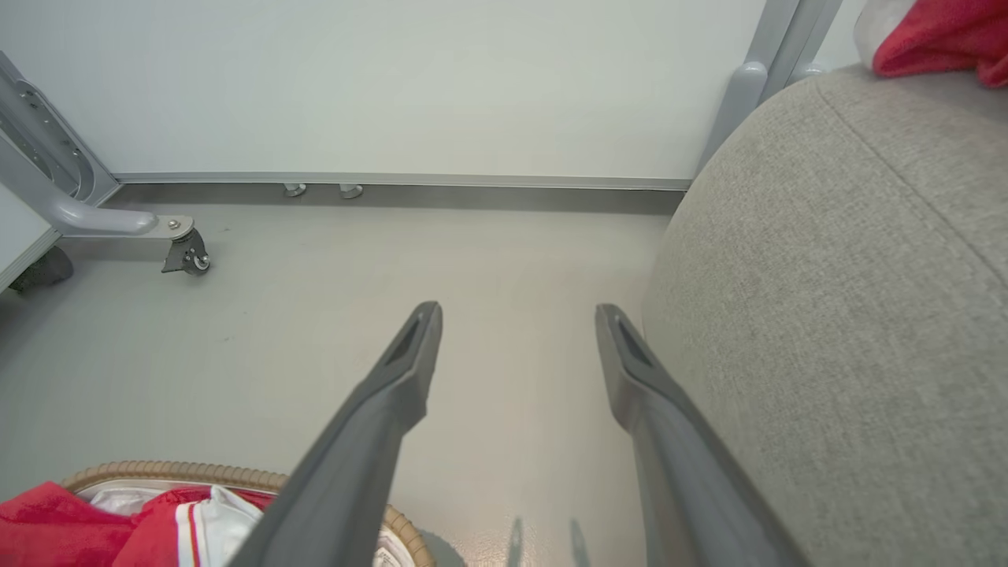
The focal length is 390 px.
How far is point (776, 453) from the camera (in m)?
0.163
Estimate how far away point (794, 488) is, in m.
0.151
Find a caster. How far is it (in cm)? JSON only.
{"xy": [187, 258], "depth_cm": 56.5}
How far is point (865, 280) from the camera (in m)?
0.146
